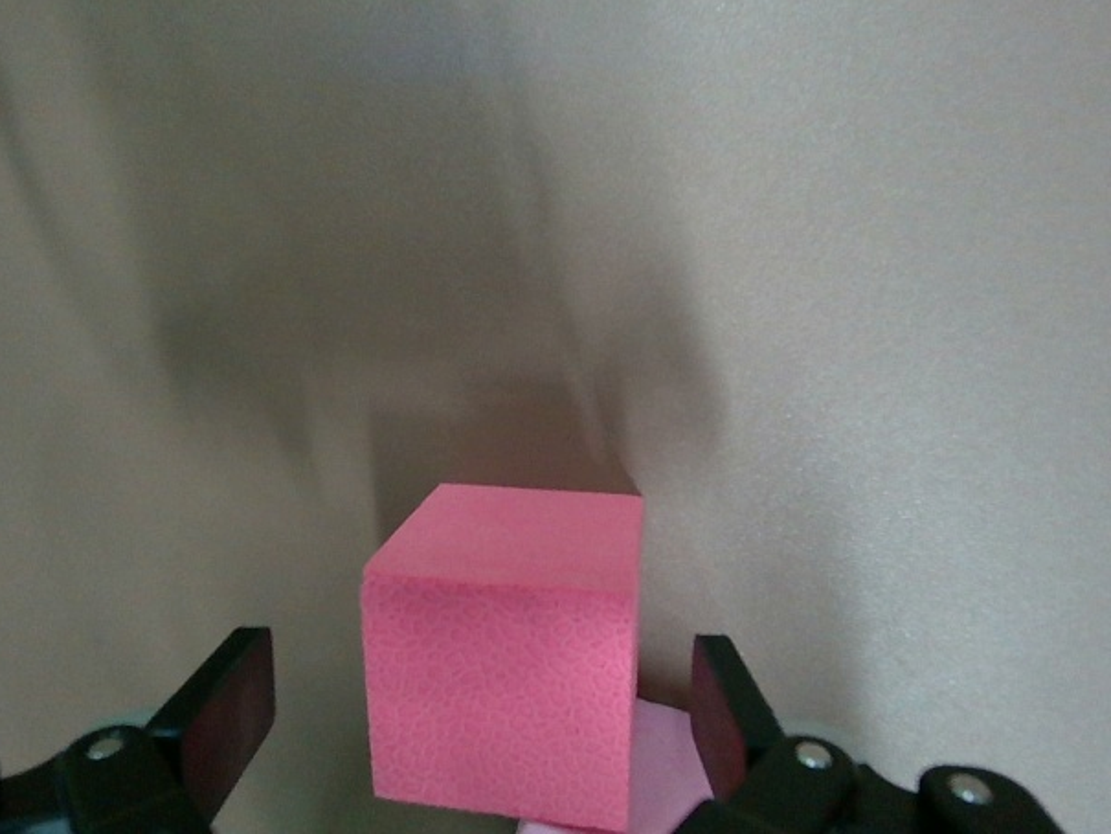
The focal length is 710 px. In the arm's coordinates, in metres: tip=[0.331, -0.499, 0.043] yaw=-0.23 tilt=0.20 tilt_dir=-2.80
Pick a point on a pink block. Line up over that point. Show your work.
Pink block: pixel (500, 596)
Going straight down, the gripper lands at: (484, 670)
Offset right in the image ≈ 0.006 m
Offset up in the image ≈ 0.022 m
Image right, in the arm's axes = (cos(yaw), sin(yaw)) = (cos(-0.23), sin(-0.23)) = (0.974, -0.228)
Image up, in the arm's axes = (-sin(yaw), cos(yaw)) = (0.228, 0.974)
Move = offset right × image right + offset up × image up = 0.006 × (0.974, -0.228) + 0.022 × (0.228, 0.974) = (0.011, 0.020) m
Target = tip + move = (0.331, -0.499) + (0.011, 0.020) = (0.342, -0.479) m
Length of the move = √(0.011² + 0.020²) = 0.023 m
Lined up already (within 0.02 m)? 0.023 ≥ 0.02, so no
